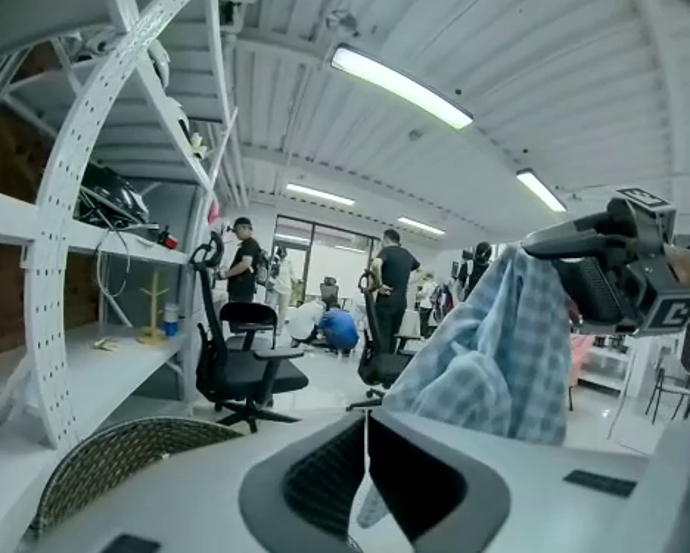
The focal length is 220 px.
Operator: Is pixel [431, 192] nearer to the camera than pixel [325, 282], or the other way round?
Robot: pixel [431, 192]
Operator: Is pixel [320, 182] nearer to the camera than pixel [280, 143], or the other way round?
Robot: pixel [280, 143]
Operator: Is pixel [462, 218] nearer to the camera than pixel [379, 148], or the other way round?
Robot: pixel [379, 148]
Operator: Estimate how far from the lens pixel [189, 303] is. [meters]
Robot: 1.13
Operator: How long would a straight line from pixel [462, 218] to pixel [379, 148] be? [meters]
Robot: 2.51
